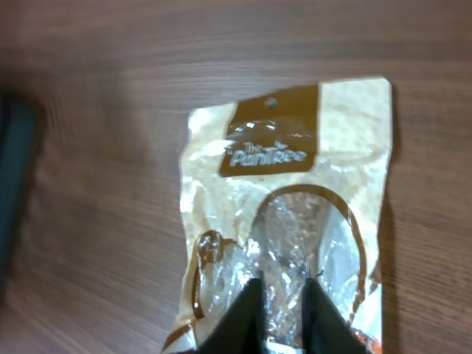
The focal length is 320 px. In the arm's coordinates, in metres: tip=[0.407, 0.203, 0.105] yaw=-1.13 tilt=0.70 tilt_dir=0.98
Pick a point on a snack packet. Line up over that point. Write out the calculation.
Snack packet: at (287, 153)
Where the gripper would land: (354, 259)
Error right in the image: about -0.044 m
Error up in the image: about 0.069 m
Image right, in the arm's axes = (cos(yaw), sin(yaw)) = (cos(-1.13), sin(-1.13)) = (0.427, -0.904)
Image up, in the arm's axes = (-sin(yaw), cos(yaw)) = (0.904, 0.427)
Move = error right * image right + error up * image up = -0.044 * (0.427, -0.904) + 0.069 * (0.904, 0.427) = (0.044, 0.069) m
New position = tip + move = (0.407, 0.203) + (0.044, 0.069) = (0.451, 0.272) m
Distance to move = sqrt(0.044^2 + 0.069^2) = 0.082 m
Lined up already (within 0.02 m)? 0.082 >= 0.02, so no
